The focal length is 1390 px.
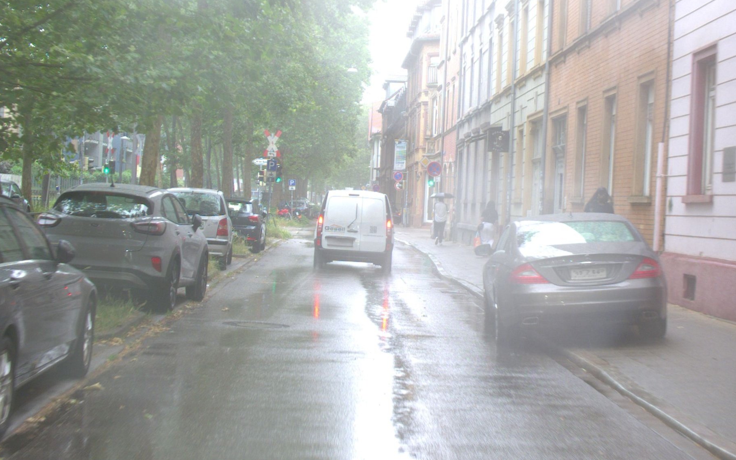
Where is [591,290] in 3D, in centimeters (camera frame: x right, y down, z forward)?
(229, 62, 1422)

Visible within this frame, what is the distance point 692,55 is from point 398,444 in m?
12.6

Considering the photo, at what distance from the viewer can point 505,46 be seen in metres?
45.0

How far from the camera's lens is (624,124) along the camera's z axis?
2556 cm

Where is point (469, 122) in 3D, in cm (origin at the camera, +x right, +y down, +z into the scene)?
(405, -424, 5540)

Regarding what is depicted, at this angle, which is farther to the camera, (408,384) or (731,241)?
(731,241)

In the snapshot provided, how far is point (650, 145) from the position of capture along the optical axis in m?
22.7

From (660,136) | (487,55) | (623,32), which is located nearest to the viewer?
(660,136)

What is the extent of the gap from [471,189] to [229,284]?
111ft

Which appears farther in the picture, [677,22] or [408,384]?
[677,22]

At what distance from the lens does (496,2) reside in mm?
49368

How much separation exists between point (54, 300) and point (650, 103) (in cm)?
1527

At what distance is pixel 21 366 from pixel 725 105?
12.9 meters

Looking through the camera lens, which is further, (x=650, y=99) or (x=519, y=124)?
(x=519, y=124)

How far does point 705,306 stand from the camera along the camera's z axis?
60.2ft

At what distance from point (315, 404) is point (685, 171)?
36.6 ft

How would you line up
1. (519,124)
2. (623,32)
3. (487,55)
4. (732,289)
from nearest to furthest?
(732,289), (623,32), (519,124), (487,55)

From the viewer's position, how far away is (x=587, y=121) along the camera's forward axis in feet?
93.6

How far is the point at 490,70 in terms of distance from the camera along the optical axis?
163ft

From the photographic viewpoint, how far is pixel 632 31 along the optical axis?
24.3m

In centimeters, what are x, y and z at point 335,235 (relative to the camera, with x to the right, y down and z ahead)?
(-71, 12, 3018)

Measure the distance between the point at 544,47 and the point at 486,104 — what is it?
15.1 meters

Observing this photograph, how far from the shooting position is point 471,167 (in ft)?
184
